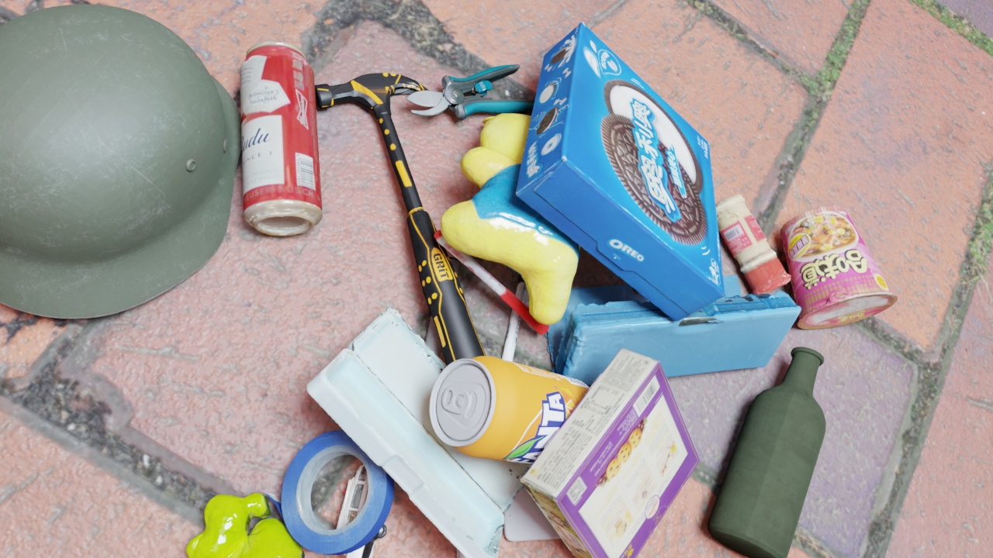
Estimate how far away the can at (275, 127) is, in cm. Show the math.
Edge pixels: (277, 42), (283, 236)
Physical size ≈ 17.6 cm
Size in pixels = √((283 - 277)² + (236 - 42)²) = 194 px
Focal length ≈ 710 px
Depth = focal length × physical size / size in pixels = 710 × 17.6 / 194 = 64.4 cm
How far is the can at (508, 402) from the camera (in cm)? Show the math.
Edge pixels: (430, 392), (562, 426)
Physical size ≈ 11.2 cm
Size in pixels = √((562 - 430)² + (426 - 392)²) = 136 px
Depth = focal length × physical size / size in pixels = 710 × 11.2 / 136 = 58.5 cm
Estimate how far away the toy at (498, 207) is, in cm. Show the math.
Edge pixels: (486, 118), (559, 320)
Physical size ≈ 19.9 cm
Size in pixels = √((559 - 486)² + (320 - 118)²) = 215 px
Depth = focal length × physical size / size in pixels = 710 × 19.9 / 215 = 65.7 cm
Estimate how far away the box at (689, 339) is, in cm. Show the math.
Edge pixels: (545, 336), (797, 318)
Physical size ≈ 24.7 cm
Size in pixels = √((797 - 545)² + (336 - 318)²) = 253 px
Depth = focal length × physical size / size in pixels = 710 × 24.7 / 253 = 69.3 cm
